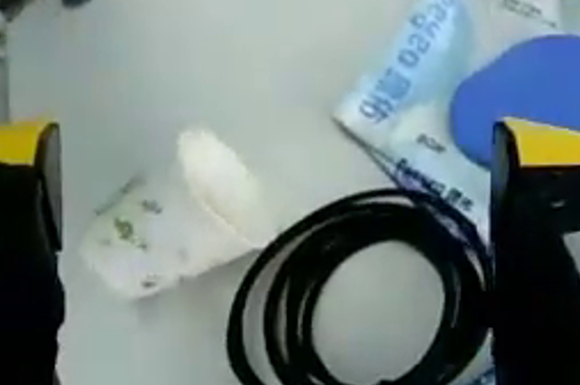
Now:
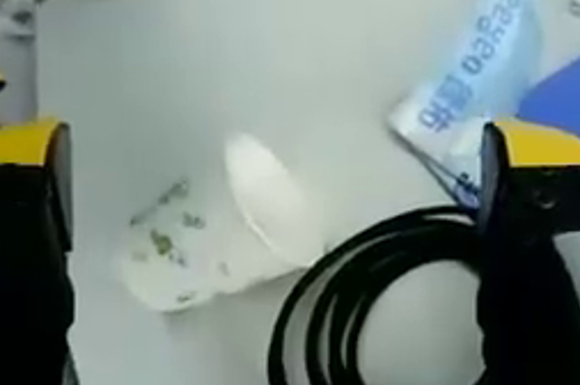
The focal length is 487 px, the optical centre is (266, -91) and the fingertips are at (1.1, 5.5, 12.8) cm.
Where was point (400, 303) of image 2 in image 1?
[349, 282]
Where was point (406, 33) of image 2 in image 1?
[350, 32]
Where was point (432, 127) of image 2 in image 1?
[372, 117]
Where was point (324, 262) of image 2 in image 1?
[276, 244]
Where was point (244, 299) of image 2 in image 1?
[204, 281]
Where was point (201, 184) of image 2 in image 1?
[157, 173]
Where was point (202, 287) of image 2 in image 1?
[165, 272]
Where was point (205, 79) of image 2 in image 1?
[165, 82]
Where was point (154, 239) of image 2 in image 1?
[117, 225]
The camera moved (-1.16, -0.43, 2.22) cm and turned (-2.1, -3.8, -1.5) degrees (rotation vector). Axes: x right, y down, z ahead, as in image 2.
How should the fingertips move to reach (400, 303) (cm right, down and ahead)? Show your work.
Match in image 1: (349, 282)
Lens distortion: too large to triangulate
Depth by eye ~ 14.6 cm
Right of the camera ~ 5.5 cm
Down from the camera ~ 16.4 cm
From the fingertips = (right, down, depth) - fingertips = (5.5, 16.4, 14.6) - (1.1, 5.5, 12.8) = (4.4, 10.9, 1.8) cm
Is that point where the fingertips would close? no
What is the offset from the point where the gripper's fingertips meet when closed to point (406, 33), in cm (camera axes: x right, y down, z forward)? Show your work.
Match in image 1: (350, 32)
Lens distortion: too large to triangulate
Depth by eye ~ 26.3 cm
Right of the camera ~ 8.0 cm
Down from the camera ~ 7.1 cm
From the fingertips = (right, down, depth) - fingertips = (8.0, 7.1, 26.3) - (1.1, 5.5, 12.8) = (6.9, 1.6, 13.5) cm
Is that point where the fingertips would close? no
